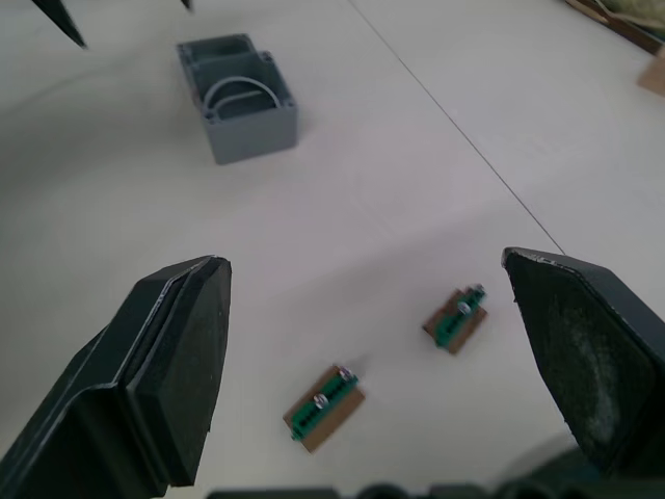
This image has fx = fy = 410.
Seen from the camera, the surface at [415, 349] lies at a depth of twenty-six centimetres.
In this photo, of the surface at [265, 139] and the surface at [622, 362], the more distant one is the surface at [265, 139].
The straight-line distance between the surface at [415, 349] and the surface at [365, 364] is three centimetres.
